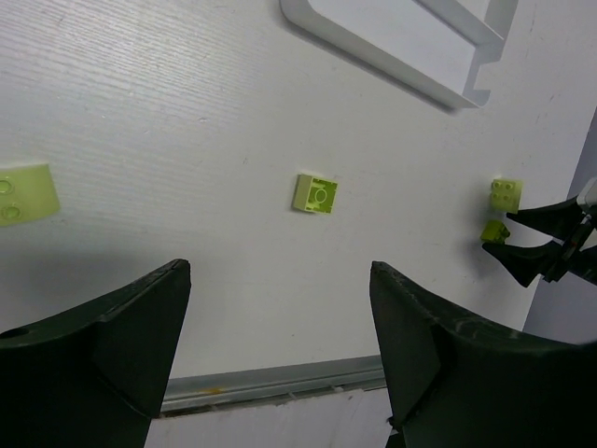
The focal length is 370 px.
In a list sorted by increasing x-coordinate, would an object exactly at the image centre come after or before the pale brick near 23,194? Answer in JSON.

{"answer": "after"}

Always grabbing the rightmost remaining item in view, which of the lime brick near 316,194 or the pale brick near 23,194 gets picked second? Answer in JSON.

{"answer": "the pale brick"}

